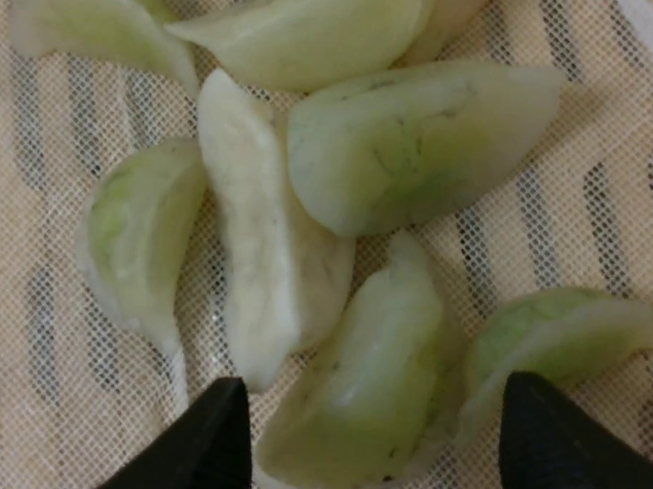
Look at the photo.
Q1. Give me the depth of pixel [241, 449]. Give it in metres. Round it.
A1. Around 0.11 metres.

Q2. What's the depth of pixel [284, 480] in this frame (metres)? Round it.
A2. Around 0.12 metres.

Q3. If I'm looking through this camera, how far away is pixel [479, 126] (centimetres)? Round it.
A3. Around 12 centimetres.

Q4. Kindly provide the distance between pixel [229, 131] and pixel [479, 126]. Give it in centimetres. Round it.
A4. Around 5 centimetres.

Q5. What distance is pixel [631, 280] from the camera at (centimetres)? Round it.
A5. Around 12 centimetres.

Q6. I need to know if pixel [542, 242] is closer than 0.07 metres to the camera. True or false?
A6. False.

